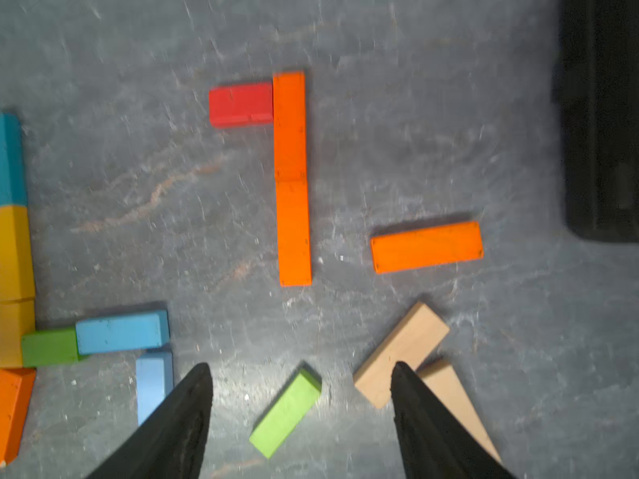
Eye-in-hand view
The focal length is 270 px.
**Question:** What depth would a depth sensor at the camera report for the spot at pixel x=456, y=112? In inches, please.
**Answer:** around 9.8 in

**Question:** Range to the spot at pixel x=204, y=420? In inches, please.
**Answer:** around 3.5 in

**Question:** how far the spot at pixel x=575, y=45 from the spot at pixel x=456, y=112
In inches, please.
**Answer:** around 3.5 in

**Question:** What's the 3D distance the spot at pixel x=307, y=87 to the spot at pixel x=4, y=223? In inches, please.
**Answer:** around 13.1 in

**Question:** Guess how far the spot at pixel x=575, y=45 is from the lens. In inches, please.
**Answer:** around 8.7 in

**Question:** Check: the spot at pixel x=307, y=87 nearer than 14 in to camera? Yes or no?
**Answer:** yes

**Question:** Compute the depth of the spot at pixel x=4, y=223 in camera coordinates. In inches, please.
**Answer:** around 9.9 in

